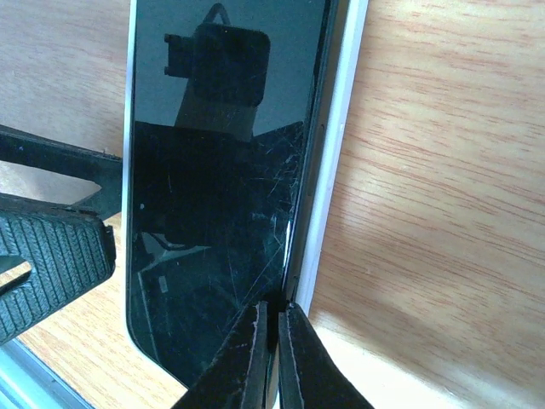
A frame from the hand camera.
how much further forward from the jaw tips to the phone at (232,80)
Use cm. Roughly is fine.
2 centimetres
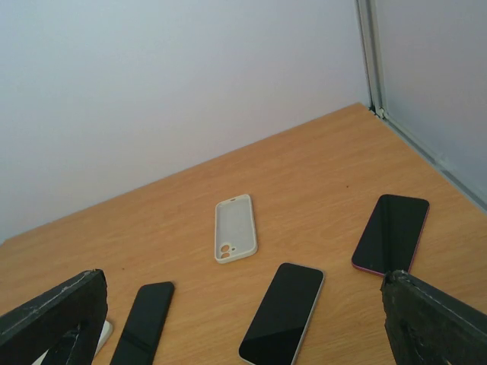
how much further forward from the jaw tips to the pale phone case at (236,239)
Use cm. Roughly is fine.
36 centimetres
